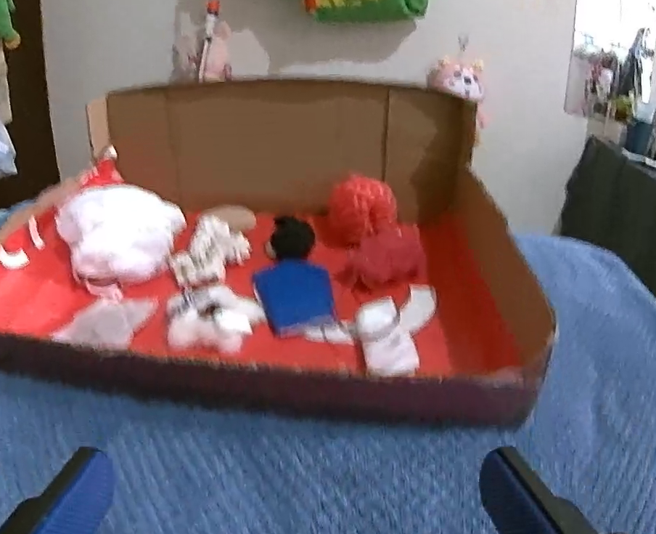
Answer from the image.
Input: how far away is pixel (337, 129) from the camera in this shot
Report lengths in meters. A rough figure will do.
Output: Around 0.40 m.
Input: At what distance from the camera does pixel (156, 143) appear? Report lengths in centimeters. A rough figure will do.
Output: Somewhere near 41 cm.
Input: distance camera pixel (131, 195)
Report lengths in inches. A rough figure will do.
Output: Pixel (131, 195) sits about 12 in away.
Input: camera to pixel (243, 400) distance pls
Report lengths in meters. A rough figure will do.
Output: About 0.22 m from the camera.
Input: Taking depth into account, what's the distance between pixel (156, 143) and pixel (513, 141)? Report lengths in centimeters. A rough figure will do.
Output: Looks like 112 cm.
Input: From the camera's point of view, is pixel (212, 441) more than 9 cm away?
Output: Yes
